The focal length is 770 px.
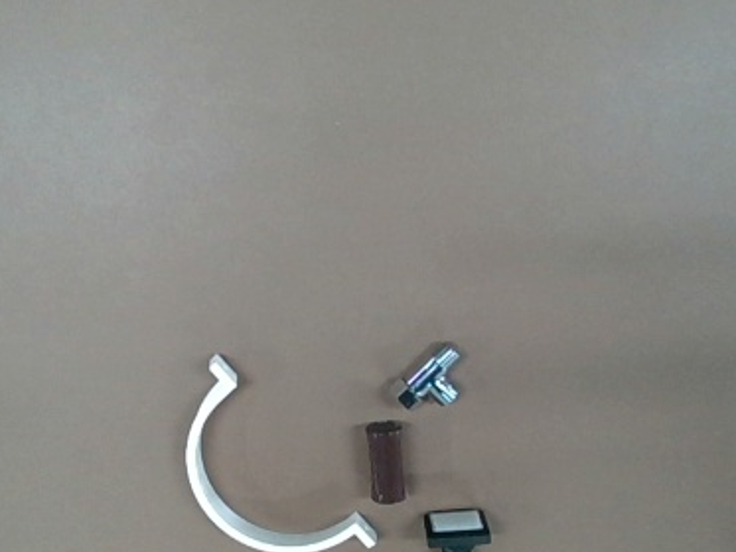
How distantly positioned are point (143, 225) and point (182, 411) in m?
0.152

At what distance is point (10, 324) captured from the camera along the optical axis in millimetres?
600

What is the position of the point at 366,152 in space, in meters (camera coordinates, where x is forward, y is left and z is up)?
(0.590, 0.002, 0.092)

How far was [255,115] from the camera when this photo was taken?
0.585 meters

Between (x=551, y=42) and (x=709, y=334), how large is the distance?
259 millimetres

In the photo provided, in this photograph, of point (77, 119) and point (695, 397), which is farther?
point (695, 397)

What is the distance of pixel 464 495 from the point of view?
628mm

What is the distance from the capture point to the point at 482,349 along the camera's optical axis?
0.612 m

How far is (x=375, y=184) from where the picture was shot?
0.593 metres

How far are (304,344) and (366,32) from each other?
23.9 cm

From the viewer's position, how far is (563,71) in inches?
23.11

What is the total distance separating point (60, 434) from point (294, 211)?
0.878 ft

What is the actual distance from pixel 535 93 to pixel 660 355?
22.9cm

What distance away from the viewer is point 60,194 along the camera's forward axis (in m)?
0.588

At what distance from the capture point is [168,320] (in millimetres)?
603

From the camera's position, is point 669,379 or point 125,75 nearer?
point 125,75

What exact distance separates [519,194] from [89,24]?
34.4 centimetres

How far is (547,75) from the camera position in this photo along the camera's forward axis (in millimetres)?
587

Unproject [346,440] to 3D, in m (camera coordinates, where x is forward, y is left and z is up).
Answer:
(0.619, 0.018, -0.135)

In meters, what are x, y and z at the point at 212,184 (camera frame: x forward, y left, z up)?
(0.590, 0.120, 0.069)
